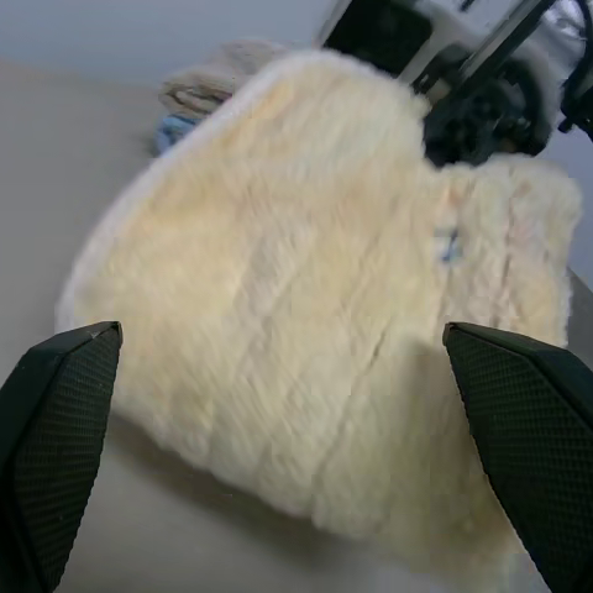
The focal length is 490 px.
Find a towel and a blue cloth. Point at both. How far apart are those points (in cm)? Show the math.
Towel: at (285, 264), depth: about 12.1 cm
Blue cloth: at (176, 126), depth: about 38.3 cm
Offset in the image plane: about 13.9 cm
Depth offset = 38.3 - 12.1 = 26.2 cm
Distance = sqrt(offset in the image plane^2 + depth offset^2) = sqrt(13.9^2 + 26.2^2) = 29.7 cm
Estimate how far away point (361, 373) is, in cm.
10.6
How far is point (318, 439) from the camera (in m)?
0.100
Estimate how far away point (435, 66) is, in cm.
21.2
